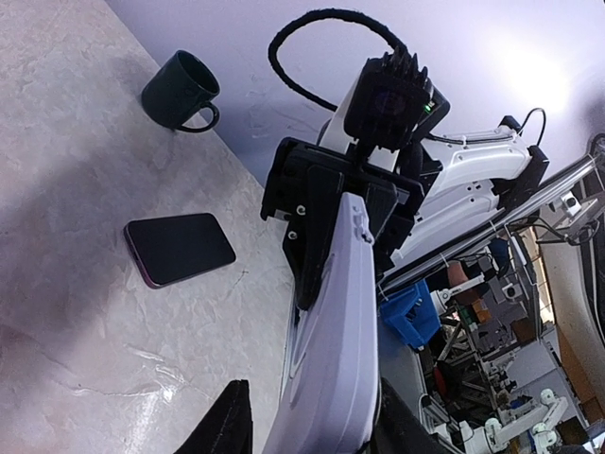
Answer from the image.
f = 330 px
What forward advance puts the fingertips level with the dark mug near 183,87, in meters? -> Roughly 0.38 meters
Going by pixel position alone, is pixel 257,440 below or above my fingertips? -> Below
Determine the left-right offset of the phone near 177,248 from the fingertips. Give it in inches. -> Left by 5 inches
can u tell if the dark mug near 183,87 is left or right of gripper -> Left
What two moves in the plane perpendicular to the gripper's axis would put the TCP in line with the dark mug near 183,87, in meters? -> Left by 0.16 meters, up by 0.08 meters
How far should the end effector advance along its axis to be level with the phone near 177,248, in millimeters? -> Roughly 227 millimeters
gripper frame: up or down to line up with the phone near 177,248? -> Down
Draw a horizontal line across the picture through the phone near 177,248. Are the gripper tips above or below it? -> Below
